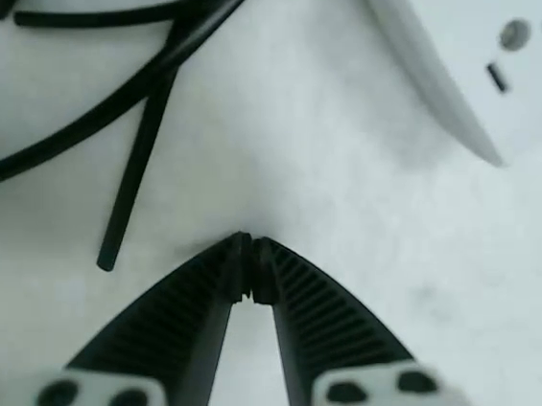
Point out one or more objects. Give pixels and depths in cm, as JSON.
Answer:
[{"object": "white outlet socket", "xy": [499, 51], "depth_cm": 8.6}]

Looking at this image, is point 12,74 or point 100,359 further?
point 12,74

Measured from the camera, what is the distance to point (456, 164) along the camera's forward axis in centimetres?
12.0

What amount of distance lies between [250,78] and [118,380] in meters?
0.07

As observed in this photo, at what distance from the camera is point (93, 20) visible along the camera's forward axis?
0.10 m

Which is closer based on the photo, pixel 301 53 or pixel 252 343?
pixel 301 53

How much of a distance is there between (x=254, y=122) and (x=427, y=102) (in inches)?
1.77

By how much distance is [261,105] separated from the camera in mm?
113

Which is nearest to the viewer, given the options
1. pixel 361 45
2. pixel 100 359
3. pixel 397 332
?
pixel 100 359

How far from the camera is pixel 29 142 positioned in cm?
11.5

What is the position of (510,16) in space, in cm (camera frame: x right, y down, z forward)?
(4.6, -3.6, 8.3)

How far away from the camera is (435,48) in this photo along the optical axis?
8.5 cm

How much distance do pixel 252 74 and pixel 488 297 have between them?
0.10m

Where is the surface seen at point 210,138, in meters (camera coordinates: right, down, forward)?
(-0.016, -0.017, 0.116)

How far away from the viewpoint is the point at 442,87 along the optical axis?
9.2 cm

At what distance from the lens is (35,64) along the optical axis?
0.352 ft

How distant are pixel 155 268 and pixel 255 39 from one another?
0.236 ft

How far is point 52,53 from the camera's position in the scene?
0.11 metres
